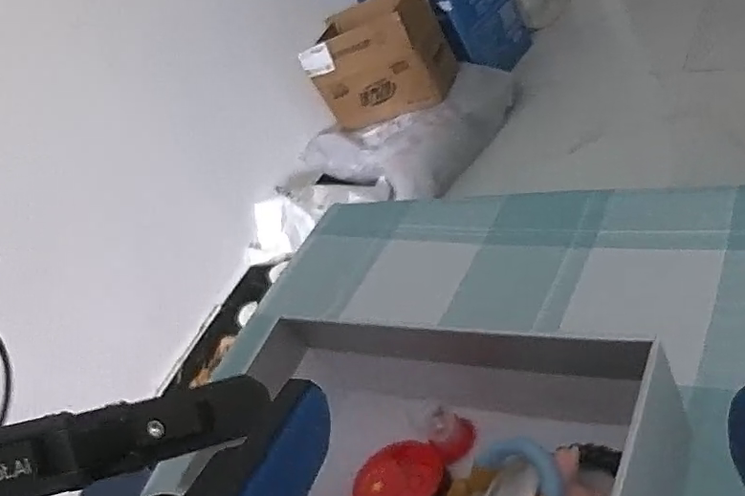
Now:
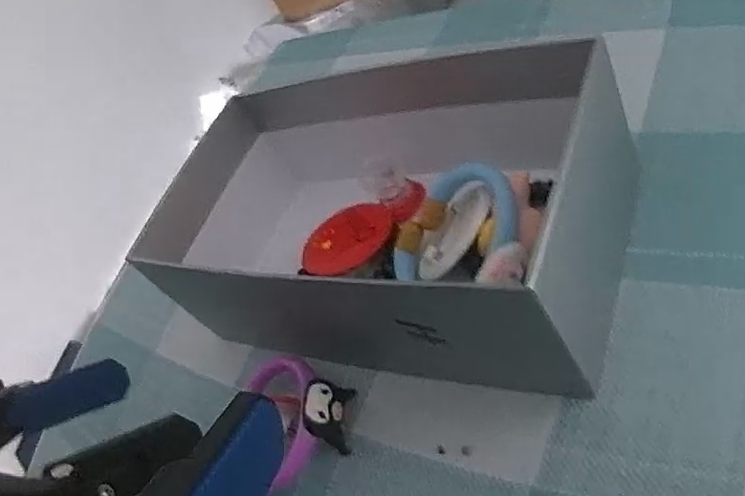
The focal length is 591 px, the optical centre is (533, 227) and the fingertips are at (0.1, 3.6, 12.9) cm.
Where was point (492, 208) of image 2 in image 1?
[540, 489]
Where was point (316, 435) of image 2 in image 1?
out of view
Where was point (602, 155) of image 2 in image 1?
[651, 467]
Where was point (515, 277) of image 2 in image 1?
out of view
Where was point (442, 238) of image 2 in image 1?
out of view
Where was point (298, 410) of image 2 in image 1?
out of view
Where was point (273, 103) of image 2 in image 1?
[320, 330]
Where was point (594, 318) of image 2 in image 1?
out of view
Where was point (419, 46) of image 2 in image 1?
[470, 241]
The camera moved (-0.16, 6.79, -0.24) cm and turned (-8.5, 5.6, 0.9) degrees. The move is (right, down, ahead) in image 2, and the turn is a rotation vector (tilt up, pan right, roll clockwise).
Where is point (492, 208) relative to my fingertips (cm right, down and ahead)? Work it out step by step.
In image 1: (540, 489)
Lens distortion: too large to triangulate
Estimated depth ≈ 20.3 cm
Right of the camera = (x − centre x) × depth / focal length = (492 − 533) × 20.3 / 591 = -1.4 cm
Down from the camera = (y − centre y) × depth / focal length = (208 − 227) × 20.3 / 591 = -0.7 cm
Offset = (right, down, depth) − fingertips = (-1.4, -0.7, 20.3) − (0.1, 3.6, 12.9) = (-1.5, -4.3, 7.4) cm
Is that point where the fingertips would close? no
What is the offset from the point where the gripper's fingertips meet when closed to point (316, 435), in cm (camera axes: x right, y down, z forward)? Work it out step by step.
In image 1: out of view, so can't triangulate
Estimated depth ≈ 17.9 cm
Right of the camera ≈ -7.2 cm
Down from the camera ≈ 7.0 cm
Offset = (right, down, depth) − fingertips = (-7.2, 7.0, 17.9) − (0.1, 3.6, 12.9) = (-7.3, 3.4, 5.0) cm
Is that point where the fingertips would close? no
